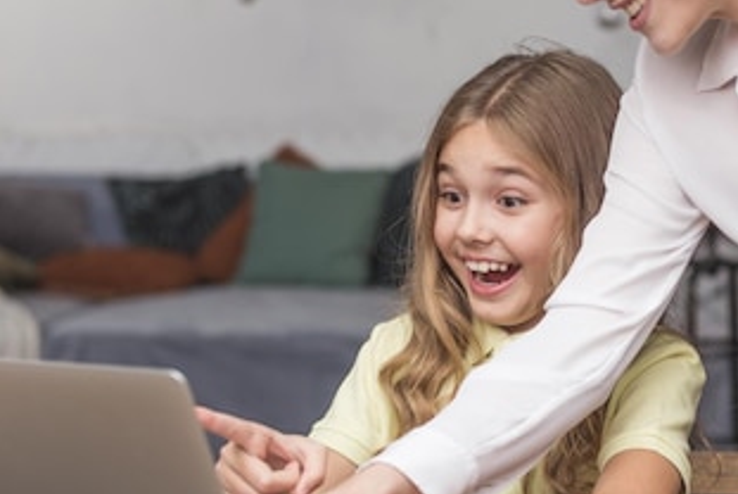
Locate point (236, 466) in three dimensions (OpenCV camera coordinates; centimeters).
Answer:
(-10, 17, 159)

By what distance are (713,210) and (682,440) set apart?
8.0 inches

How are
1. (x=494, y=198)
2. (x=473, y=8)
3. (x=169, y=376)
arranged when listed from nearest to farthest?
(x=169, y=376)
(x=494, y=198)
(x=473, y=8)

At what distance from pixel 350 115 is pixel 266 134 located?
264 millimetres

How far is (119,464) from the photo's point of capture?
47.2 inches

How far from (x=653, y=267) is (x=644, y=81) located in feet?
0.54

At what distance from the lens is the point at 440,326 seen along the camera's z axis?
6.59 ft

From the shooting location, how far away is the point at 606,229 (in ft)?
5.69

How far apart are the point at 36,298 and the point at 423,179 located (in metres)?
3.75

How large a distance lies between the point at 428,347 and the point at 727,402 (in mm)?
2831

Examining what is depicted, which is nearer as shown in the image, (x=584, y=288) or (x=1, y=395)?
(x=1, y=395)

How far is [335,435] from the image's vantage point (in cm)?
195

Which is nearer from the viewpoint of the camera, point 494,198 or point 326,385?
point 494,198

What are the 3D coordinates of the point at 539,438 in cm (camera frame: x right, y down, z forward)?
(14, 15, 163)

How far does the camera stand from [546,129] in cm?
200

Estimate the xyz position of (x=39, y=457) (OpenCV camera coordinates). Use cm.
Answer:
(-20, 13, 124)

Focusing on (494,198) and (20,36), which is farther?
(20,36)

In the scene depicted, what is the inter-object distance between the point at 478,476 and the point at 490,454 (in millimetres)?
19

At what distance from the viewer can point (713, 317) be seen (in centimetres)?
527

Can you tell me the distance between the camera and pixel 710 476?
6.55 ft

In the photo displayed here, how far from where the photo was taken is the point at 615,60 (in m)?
6.06

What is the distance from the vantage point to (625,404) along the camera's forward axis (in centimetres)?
183

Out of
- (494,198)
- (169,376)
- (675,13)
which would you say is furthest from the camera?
(494,198)
